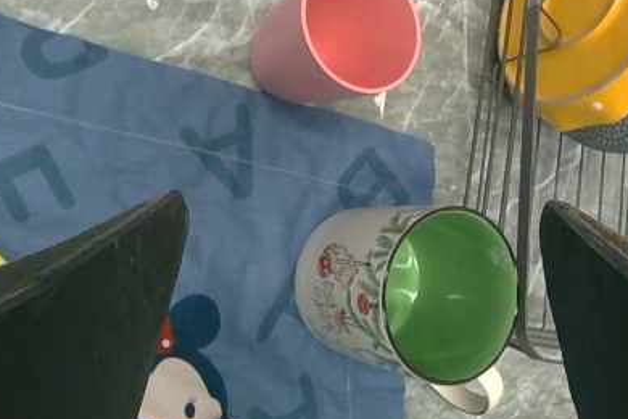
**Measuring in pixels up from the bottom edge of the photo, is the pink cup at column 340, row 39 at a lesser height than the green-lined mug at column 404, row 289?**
no

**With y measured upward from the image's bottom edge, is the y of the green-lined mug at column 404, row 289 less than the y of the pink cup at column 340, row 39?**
yes

